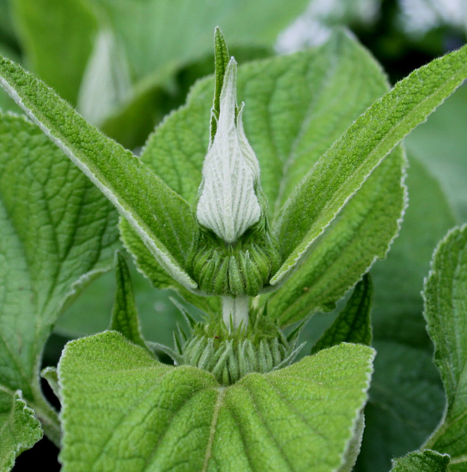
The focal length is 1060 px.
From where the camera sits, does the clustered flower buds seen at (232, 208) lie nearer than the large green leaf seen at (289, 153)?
yes
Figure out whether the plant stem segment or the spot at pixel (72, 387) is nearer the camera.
spot at pixel (72, 387)
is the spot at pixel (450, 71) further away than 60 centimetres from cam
no
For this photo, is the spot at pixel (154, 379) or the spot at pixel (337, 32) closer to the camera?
spot at pixel (154, 379)
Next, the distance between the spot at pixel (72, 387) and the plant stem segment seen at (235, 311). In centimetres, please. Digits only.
5.3
